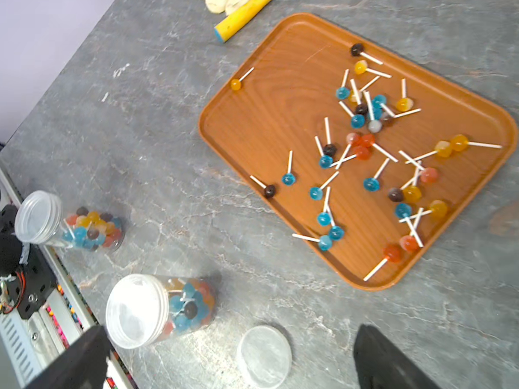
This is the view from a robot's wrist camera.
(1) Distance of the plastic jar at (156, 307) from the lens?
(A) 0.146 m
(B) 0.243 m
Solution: B
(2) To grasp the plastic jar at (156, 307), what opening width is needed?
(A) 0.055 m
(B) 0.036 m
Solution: A
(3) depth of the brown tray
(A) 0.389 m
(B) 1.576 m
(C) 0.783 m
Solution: A
